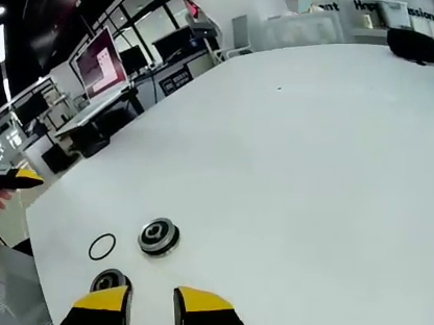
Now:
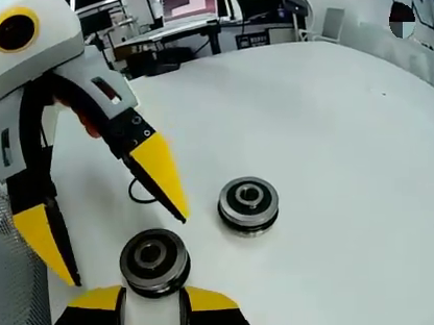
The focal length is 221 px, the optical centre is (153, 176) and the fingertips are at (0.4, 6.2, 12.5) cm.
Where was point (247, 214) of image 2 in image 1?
[156, 242]
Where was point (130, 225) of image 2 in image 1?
[93, 274]
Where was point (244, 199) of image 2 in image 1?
[151, 234]
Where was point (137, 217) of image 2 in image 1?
[96, 267]
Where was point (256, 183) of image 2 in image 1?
[159, 222]
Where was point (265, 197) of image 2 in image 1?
[165, 228]
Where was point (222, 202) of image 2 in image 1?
[140, 241]
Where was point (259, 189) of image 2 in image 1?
[159, 225]
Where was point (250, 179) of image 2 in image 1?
[157, 220]
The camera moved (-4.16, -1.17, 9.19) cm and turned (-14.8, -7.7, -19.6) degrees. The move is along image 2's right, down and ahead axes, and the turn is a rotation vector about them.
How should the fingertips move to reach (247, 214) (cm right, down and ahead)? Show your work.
Same point in image 1: (156, 242)
Lens distortion: too large to triangulate
Estimated depth ≈ 13.1 cm
Right of the camera ≈ 6.0 cm
Down from the camera ≈ 2.4 cm
From the fingertips = (right, down, depth) − fingertips = (6.0, 2.4, 13.1) − (0.4, 6.2, 12.5) = (5.6, -3.8, 0.6) cm
Between the fingers? no
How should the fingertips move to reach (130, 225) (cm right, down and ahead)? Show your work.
Same point in image 1: (93, 274)
Lens distortion: too large to triangulate
Estimated depth ≈ 17.4 cm
Right of the camera = (x − centre x) × depth ÷ focal length = (130 − 153) × 17.4 ÷ 221 = -1.8 cm
Down from the camera = (y − centre y) × depth ÷ focal length = (225 − 176) × 17.4 ÷ 221 = 3.9 cm
From the fingertips = (right, down, depth) − fingertips = (-1.8, 3.9, 17.4) − (0.4, 6.2, 12.5) = (-2.2, -2.3, 4.9) cm
Between the fingers? no
